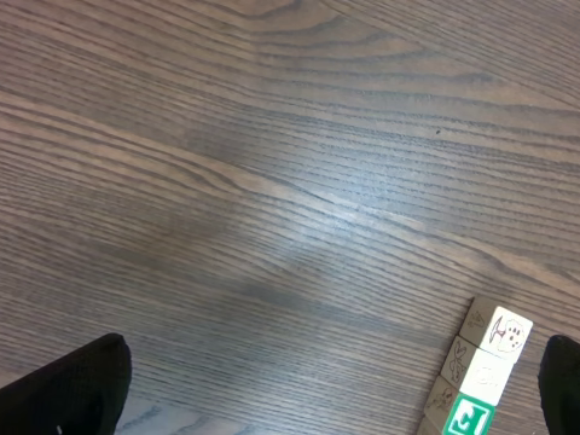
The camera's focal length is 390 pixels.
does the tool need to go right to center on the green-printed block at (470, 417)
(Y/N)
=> Y
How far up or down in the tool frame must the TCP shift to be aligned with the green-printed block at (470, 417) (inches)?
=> down 6.1 inches
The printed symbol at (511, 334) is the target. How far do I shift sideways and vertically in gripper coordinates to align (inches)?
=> right 4.8 inches, then down 4.3 inches
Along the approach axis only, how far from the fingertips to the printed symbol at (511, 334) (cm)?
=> ~12.7 centimetres
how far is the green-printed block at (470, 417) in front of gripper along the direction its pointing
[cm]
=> ~10.0 centimetres
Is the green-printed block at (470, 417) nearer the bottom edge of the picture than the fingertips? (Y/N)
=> Y
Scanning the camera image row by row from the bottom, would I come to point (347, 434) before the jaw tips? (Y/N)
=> Y
